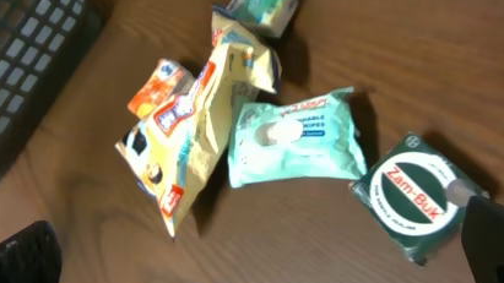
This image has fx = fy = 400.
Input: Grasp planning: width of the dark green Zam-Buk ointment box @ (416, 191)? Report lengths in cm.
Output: To fit around the dark green Zam-Buk ointment box @ (416, 191), the fingers should spread 6.2 cm.
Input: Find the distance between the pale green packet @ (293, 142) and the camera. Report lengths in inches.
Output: The pale green packet @ (293, 142) sits 12.2 in from the camera.
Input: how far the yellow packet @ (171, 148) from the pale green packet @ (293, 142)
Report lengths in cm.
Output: In the real scene, the yellow packet @ (171, 148) and the pale green packet @ (293, 142) are separated by 10.5 cm, point to point.
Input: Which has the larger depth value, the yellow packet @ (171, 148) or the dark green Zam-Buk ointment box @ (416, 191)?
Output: Of the yellow packet @ (171, 148) and the dark green Zam-Buk ointment box @ (416, 191), the more distant from the viewpoint is the yellow packet.
